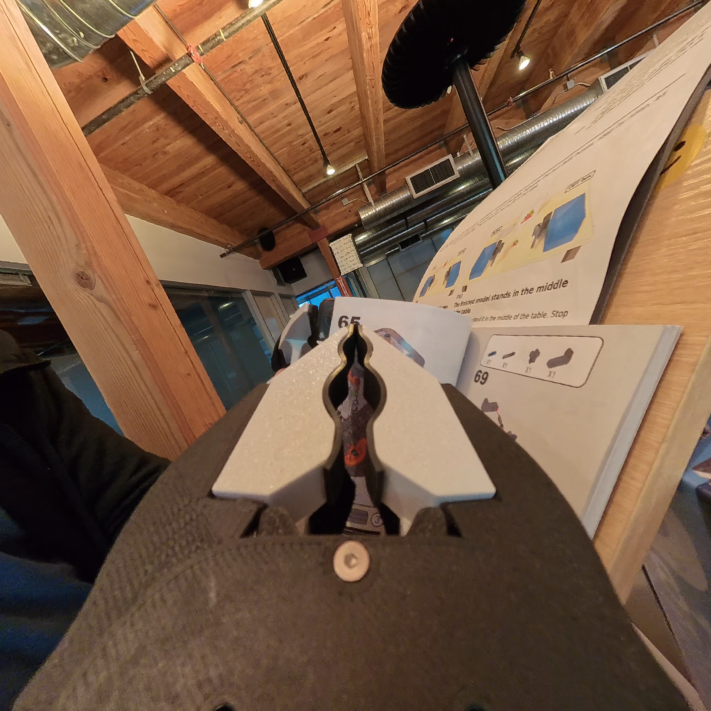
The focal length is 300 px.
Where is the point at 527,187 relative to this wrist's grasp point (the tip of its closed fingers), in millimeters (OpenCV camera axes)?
(118, -101, 53)

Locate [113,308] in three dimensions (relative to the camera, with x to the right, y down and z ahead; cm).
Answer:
(-56.8, -11.0, 70.2)

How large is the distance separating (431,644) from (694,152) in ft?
0.52

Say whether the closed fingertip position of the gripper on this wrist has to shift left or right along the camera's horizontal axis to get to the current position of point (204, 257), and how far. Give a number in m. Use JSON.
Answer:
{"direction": "left", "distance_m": 1.889}

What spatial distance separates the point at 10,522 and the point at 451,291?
444 mm

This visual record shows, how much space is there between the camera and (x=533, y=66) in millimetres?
3936

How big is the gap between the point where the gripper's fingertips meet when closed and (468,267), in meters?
0.14

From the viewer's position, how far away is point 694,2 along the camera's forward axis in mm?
3169

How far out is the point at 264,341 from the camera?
467.7cm

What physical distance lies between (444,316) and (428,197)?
5106 millimetres

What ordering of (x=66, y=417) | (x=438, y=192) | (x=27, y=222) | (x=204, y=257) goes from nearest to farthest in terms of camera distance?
(x=66, y=417) → (x=27, y=222) → (x=204, y=257) → (x=438, y=192)

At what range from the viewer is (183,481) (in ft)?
0.22

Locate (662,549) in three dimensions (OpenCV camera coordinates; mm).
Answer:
(112, 71, 109)

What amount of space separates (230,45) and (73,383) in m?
3.02

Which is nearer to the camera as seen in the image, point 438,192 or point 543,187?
point 543,187

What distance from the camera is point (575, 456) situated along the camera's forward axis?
93 mm

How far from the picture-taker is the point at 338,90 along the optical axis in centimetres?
295.5

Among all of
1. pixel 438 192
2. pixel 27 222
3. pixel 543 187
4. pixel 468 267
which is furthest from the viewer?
pixel 438 192

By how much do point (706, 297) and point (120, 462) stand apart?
0.51 metres

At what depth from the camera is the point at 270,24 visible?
212.3 cm

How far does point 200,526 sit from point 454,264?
0.920 feet

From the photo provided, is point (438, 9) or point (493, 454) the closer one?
point (493, 454)

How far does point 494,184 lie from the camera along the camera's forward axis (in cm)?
88.0

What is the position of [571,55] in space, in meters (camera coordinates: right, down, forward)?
(2.529, -3.509, 3.492)

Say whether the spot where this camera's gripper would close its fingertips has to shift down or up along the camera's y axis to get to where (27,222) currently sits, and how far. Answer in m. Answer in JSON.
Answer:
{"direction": "up", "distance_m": 0.292}

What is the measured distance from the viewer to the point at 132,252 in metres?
0.80
